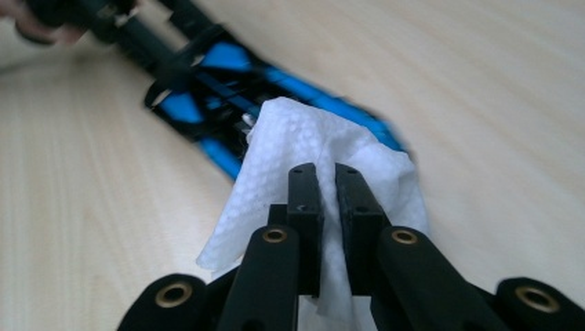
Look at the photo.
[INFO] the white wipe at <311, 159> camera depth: 9.7 centimetres
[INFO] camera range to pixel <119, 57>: 25.3 centimetres
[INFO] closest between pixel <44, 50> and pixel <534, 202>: pixel <534, 202>
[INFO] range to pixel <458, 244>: 13.4 centimetres
